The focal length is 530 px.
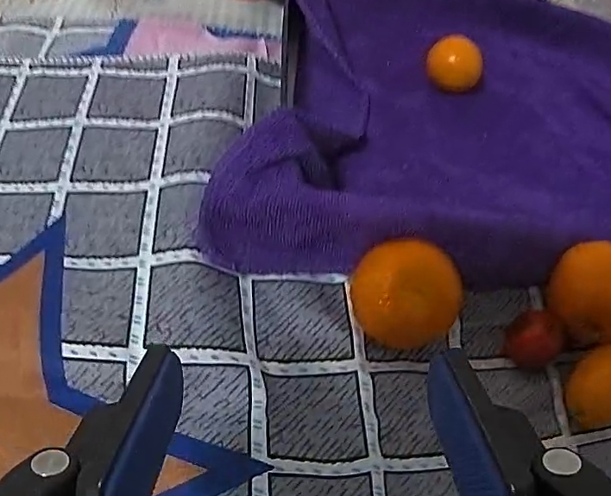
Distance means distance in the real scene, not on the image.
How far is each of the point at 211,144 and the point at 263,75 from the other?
0.065 meters

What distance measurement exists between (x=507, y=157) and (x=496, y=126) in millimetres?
23

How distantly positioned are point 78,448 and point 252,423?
0.096 metres

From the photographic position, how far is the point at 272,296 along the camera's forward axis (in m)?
0.204

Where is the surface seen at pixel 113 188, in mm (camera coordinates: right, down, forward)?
(-82, -25, 216)

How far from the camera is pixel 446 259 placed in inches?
7.52

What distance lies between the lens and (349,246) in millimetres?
199

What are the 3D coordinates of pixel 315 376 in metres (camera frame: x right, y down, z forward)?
(0.004, 0.046, 0.187)

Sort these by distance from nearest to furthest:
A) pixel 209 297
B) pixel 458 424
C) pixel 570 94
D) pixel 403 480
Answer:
1. pixel 458 424
2. pixel 403 480
3. pixel 209 297
4. pixel 570 94

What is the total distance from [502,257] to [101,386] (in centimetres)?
16.0

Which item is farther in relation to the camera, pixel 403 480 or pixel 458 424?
pixel 403 480

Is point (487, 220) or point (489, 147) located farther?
point (489, 147)

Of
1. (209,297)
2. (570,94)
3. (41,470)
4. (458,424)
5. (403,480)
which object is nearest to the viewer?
(41,470)

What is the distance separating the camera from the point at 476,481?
8.1cm

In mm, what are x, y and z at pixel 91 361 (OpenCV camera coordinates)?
(-74, 40, 171)

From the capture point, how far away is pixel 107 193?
0.215 metres

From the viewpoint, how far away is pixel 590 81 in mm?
324

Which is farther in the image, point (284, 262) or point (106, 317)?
point (284, 262)

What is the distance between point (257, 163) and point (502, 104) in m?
0.176

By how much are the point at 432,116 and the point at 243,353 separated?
6.40 inches

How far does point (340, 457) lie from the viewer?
0.169 meters

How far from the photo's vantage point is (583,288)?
186 millimetres

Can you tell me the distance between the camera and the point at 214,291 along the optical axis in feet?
0.628
